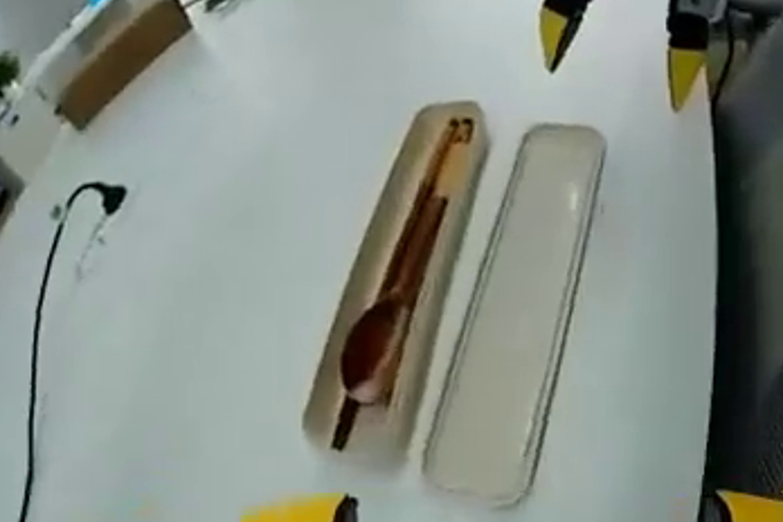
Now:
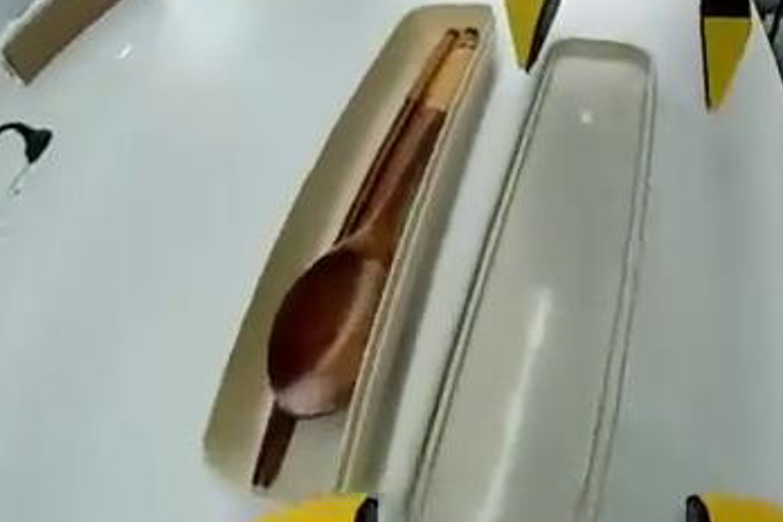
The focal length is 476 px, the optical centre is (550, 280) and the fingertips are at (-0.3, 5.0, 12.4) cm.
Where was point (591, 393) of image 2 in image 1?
[536, 385]
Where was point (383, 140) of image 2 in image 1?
[406, 221]
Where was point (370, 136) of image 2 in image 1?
[397, 215]
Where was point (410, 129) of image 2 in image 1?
[424, 211]
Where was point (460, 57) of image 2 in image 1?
[457, 150]
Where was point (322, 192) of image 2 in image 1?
[371, 256]
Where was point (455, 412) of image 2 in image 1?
[454, 400]
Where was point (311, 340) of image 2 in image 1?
[368, 358]
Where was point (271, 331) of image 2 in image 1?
[341, 353]
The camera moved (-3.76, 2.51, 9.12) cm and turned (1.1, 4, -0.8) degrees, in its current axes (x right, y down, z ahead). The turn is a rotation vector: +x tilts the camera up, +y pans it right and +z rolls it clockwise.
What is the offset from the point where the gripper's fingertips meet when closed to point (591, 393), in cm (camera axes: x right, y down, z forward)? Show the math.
In image 1: (536, 385)
Lens distortion: small
With the camera's turn undone = (536, 385) rotated by (-1.1, -4, 0.8) degrees = (501, 395)
Parallax in x = 501 - 591 = -90 px
Pixels from centre = 501 - 550 = -49 px
Depth = (focal length × move right - pixels from centre × move ahead) / parallax = (476 × (-3.76) - (-49) × 9.12) / (-90) = (-1789.76 - (-446.88)) / (-90) = -1342.88 / (-90) = 14.9 cm
Right of the camera = (x - centre x) × depth / focal length = (591 - 550) × 14.9 / 476 = 1.3 cm
Down from the camera = (y - centre y) × depth / focal length = (393 - 280) × 14.9 / 476 = 3.5 cm
Offset = (right, down, depth) - fingertips = (1.3, 3.5, 14.9) - (-0.3, 5.0, 12.4) = (1.6, -1.5, 2.5) cm
Between the fingers? no
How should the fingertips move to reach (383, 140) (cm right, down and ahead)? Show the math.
In image 1: (406, 221)
Lens distortion: too large to triangulate
Estimated depth ≈ 19.0 cm
Right of the camera ≈ -7.2 cm
Down from the camera ≈ -6.0 cm
Offset = (right, down, depth) - fingertips = (-7.2, -6.0, 19.0) - (-0.3, 5.0, 12.4) = (-6.9, -11.0, 6.6) cm
Between the fingers? no
